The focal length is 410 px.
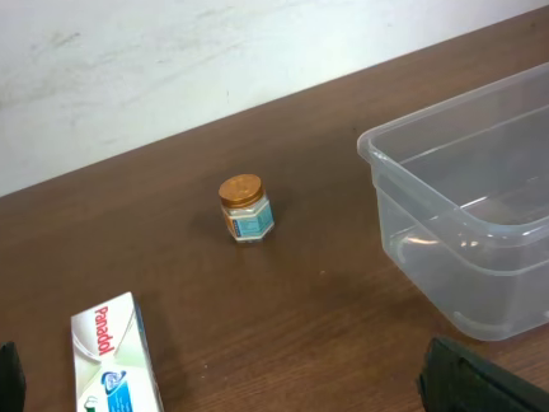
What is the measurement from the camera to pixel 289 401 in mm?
253

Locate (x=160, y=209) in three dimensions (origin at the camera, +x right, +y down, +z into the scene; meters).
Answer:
(-0.129, 0.004, 0.454)

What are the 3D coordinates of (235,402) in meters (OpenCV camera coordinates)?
(-0.025, 0.124, 0.257)

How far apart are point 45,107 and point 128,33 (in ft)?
0.50

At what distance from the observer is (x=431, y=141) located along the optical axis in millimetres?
317

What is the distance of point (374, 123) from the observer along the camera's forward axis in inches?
20.29

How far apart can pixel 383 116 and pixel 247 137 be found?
172 mm

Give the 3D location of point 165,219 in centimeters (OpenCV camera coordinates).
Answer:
(-11.8, 1.4, 43.6)

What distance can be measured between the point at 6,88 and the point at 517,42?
0.70m

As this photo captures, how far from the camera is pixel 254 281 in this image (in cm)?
33.9

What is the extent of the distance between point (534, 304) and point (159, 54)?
50.3 centimetres

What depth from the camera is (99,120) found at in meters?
0.56

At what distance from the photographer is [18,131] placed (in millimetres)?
535

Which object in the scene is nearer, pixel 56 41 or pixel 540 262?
pixel 540 262

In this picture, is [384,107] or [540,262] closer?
[540,262]

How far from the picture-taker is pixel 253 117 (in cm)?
60.2

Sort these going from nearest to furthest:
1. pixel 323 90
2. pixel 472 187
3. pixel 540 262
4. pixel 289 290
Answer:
pixel 540 262, pixel 289 290, pixel 472 187, pixel 323 90

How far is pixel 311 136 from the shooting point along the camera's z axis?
20.45 inches

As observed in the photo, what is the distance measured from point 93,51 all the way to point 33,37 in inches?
2.86

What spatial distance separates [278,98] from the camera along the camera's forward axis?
640 mm

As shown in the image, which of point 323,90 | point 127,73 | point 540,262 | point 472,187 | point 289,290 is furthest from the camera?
point 323,90

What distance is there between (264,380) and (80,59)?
47.0cm

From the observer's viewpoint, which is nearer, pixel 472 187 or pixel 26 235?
pixel 472 187
